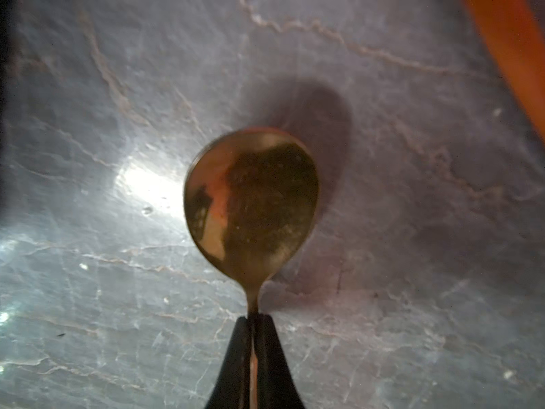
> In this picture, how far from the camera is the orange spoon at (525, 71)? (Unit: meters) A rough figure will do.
It's roughly 0.06 m from the lens.
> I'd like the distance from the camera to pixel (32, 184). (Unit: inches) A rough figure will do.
Around 3 in.
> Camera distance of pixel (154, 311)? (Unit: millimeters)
I'd estimate 107 mm.
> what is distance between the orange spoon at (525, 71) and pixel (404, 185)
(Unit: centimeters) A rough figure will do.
About 4 cm, straight-line.
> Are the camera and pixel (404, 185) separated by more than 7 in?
no
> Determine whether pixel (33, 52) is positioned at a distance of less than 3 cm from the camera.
no
